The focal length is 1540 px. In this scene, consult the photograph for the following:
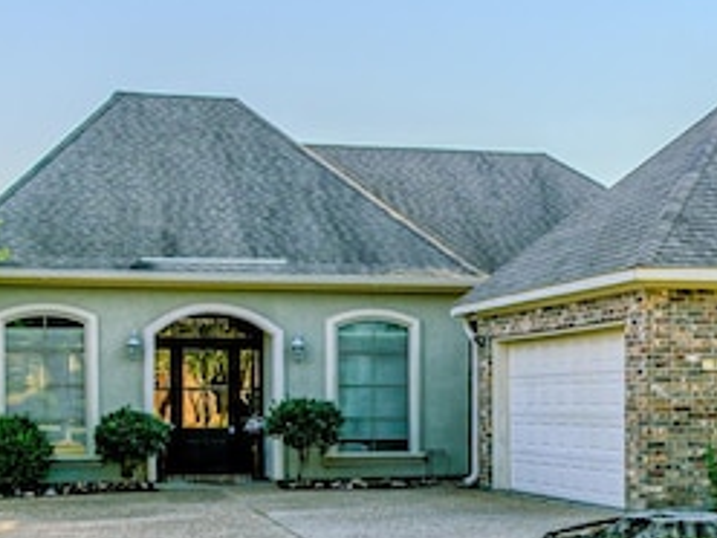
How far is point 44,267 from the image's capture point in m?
22.2

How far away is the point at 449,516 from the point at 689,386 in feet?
10.3

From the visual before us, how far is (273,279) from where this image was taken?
22823mm

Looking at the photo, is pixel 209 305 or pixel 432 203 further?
pixel 432 203

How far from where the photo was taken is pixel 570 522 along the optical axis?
1643 centimetres

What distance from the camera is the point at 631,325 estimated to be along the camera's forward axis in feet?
55.9

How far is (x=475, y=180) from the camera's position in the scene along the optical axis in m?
28.1

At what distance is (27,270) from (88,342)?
134 cm

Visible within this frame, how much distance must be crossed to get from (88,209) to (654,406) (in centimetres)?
1043

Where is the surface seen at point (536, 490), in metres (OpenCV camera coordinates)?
(2.39, 2.98, 20.51)

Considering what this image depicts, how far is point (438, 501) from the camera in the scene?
19.7m

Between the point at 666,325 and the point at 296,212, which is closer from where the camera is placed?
the point at 666,325

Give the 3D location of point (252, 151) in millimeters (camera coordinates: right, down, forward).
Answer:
(-1724, -1937, 26107)

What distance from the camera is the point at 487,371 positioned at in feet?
73.0

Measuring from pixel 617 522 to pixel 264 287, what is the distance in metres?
9.37

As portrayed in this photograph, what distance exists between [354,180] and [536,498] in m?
8.71

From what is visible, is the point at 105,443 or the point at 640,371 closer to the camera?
the point at 640,371

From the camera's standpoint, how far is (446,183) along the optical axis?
28.0 m

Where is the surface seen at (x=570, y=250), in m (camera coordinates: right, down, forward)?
(2.79, -0.25, 20.10)

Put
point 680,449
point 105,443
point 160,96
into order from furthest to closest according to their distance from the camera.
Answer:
point 160,96 > point 105,443 > point 680,449

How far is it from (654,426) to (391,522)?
3.07 m

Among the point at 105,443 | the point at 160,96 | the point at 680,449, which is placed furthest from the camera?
the point at 160,96

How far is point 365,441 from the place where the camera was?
23.5 metres
